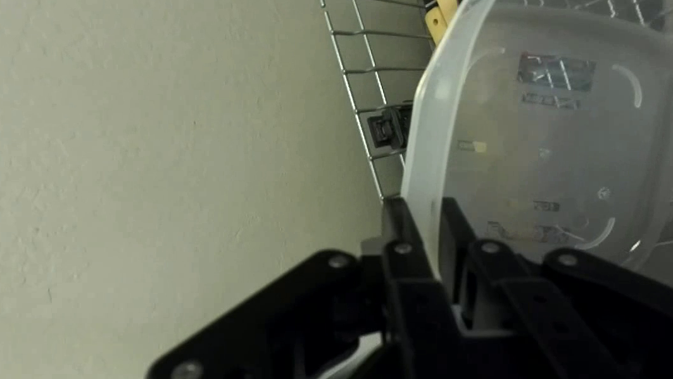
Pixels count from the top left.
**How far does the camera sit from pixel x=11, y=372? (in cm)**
~32.7 cm

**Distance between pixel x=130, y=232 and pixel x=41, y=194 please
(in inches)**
~2.9 in

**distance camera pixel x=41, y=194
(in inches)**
~14.3 in

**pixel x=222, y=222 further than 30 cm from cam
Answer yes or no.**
Yes

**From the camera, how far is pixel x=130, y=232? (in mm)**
~403 mm

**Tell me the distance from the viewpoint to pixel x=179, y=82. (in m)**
~0.470 m

